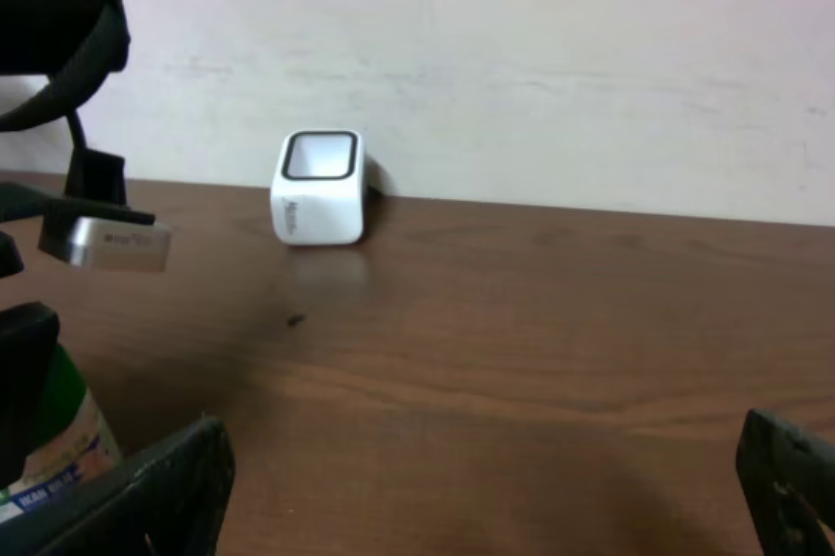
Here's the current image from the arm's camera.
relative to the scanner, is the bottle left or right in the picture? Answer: left
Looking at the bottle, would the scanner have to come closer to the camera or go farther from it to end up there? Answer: closer
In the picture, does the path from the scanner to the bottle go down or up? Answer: down
